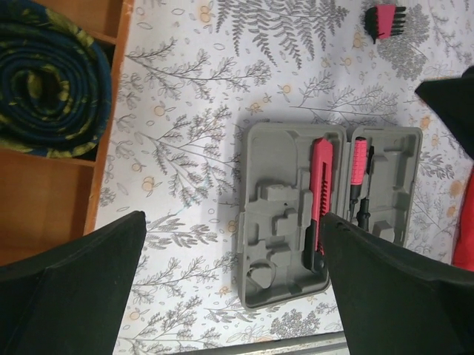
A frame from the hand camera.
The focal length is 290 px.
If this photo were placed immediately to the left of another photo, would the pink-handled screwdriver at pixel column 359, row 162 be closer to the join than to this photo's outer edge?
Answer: Yes
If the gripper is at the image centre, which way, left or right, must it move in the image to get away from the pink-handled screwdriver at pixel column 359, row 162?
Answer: Left
